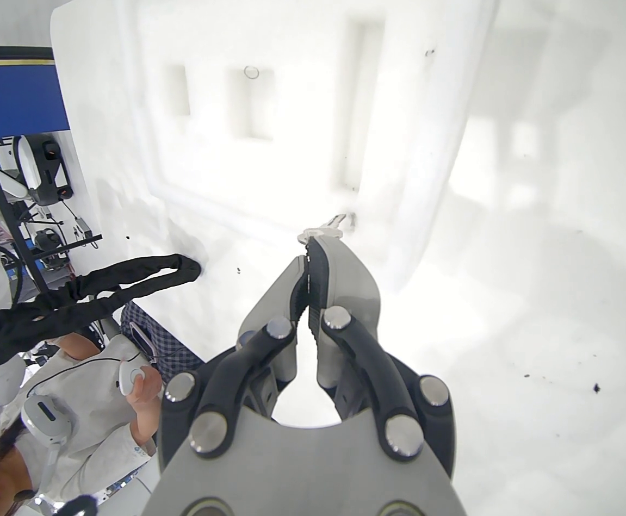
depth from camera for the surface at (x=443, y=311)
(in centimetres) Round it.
20 centimetres
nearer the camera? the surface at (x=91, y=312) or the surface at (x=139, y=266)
The surface at (x=91, y=312)
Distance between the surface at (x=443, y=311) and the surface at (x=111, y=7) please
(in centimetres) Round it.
47 centimetres
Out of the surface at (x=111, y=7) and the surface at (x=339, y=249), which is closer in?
The surface at (x=339, y=249)
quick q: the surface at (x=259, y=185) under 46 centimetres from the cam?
Yes
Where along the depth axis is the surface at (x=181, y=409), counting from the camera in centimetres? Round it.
7 centimetres
